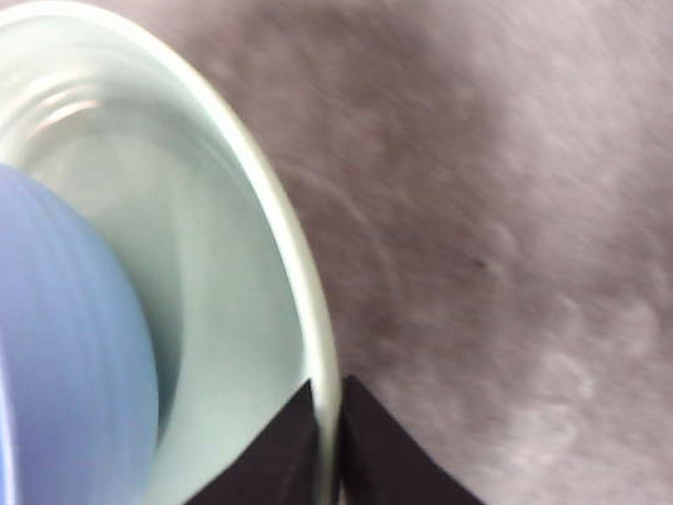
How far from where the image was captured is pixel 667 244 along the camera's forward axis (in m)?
0.14

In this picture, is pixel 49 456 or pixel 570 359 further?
pixel 570 359

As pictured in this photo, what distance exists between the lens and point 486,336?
154 mm

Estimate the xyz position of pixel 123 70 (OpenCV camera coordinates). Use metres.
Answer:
(-0.050, -0.043, 0.135)

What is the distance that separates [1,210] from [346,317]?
98 mm

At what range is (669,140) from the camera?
0.14 meters

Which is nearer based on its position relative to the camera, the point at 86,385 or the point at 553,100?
the point at 86,385

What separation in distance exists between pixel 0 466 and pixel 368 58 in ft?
0.50

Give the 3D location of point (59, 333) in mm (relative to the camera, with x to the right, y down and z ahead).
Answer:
(-54, 16, 111)

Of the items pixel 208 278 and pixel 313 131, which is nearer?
pixel 208 278

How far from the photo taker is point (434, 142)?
0.17m

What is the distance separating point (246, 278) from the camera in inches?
4.94

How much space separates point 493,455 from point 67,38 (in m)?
0.15

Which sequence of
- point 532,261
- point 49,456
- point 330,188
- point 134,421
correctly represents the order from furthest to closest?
point 330,188
point 532,261
point 134,421
point 49,456

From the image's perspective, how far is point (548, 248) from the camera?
14.9 cm

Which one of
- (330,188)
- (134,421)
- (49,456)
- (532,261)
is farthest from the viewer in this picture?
(330,188)

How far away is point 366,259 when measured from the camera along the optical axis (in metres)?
0.17

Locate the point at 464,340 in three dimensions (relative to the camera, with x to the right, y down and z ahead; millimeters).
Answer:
(35, 24, 157)

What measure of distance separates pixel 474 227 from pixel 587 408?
0.177 ft

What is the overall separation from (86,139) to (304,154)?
0.07 metres

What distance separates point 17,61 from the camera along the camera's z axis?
0.15 metres

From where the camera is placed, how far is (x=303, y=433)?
9.5cm

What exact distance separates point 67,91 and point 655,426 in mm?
165
